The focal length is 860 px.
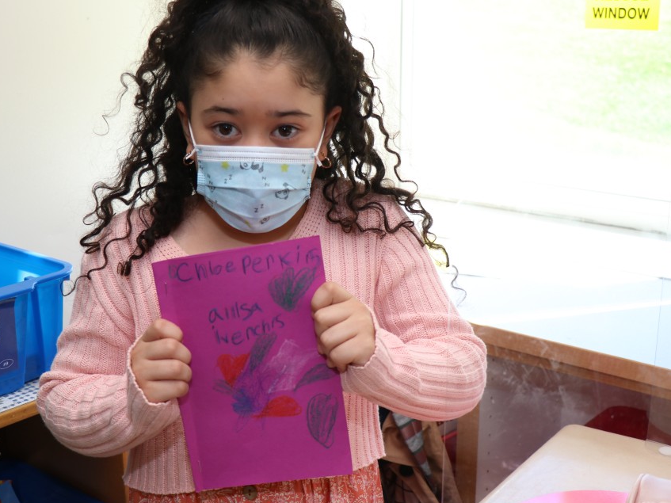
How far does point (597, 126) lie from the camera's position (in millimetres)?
2180

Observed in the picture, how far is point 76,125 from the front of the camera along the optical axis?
2022 millimetres

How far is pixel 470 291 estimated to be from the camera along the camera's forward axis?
1873 mm

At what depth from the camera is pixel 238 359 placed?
3.24 feet

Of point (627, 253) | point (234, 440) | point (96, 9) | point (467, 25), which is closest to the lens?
point (234, 440)

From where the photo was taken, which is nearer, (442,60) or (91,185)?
(91,185)

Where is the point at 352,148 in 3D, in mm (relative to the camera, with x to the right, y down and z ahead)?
(23, -141, 1170)

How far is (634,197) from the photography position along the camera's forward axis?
1.83m

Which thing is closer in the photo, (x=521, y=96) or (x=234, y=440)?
(x=234, y=440)

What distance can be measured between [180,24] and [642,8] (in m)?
1.35

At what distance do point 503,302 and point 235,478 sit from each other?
904mm

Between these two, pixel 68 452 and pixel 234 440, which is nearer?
pixel 234 440

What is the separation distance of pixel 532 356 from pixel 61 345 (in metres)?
0.78

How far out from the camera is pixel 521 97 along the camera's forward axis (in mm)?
2355

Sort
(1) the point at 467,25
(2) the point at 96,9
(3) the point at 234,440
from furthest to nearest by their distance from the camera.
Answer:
(1) the point at 467,25 > (2) the point at 96,9 > (3) the point at 234,440

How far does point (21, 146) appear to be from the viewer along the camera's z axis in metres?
1.91

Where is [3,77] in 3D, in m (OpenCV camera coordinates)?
(-0.73, -0.38, 1.85)

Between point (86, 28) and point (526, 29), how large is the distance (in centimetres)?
114

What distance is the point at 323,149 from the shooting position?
1.11 metres

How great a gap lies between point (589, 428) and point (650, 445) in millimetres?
102

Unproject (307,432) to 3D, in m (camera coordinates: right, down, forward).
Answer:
(-0.03, 0.22, 1.02)

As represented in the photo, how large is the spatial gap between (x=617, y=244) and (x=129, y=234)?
105cm

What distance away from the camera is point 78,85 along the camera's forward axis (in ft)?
6.58
